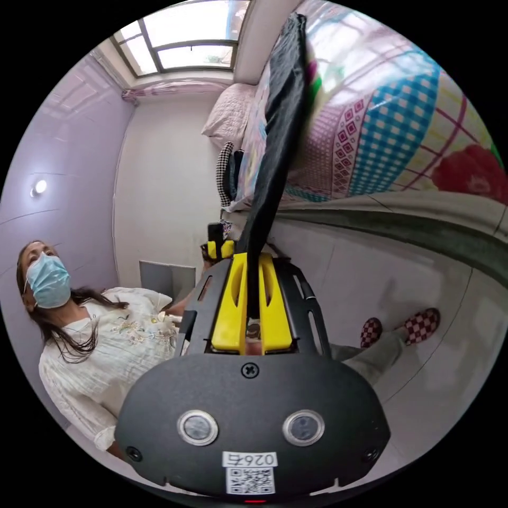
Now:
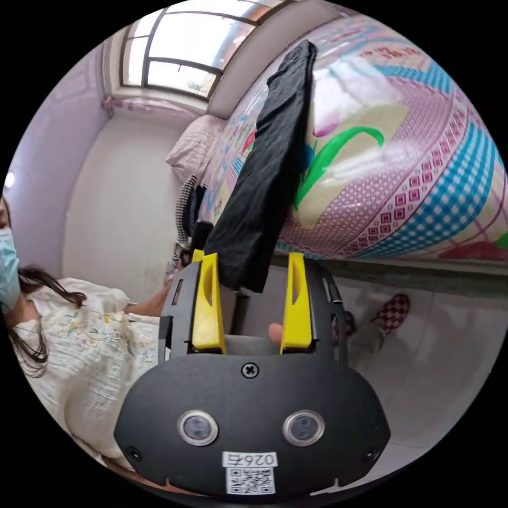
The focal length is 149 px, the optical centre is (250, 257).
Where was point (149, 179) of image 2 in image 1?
[189, 152]
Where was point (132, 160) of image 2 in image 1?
[170, 137]
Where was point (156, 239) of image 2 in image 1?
[202, 206]
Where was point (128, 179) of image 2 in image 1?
[169, 155]
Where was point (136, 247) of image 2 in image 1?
[184, 215]
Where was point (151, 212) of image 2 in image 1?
[195, 182]
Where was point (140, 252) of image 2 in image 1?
[188, 219]
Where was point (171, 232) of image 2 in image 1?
[215, 198]
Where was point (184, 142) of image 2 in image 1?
[218, 112]
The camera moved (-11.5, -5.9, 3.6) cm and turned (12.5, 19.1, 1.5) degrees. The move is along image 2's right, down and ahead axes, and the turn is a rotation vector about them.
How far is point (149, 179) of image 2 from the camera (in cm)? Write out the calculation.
In image 1: (189, 152)
Lens distortion: too large to triangulate
Depth ~ 187.1 cm
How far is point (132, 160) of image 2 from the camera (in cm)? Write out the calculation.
In image 1: (170, 137)
Lens distortion: too large to triangulate
Depth ~ 166.1 cm
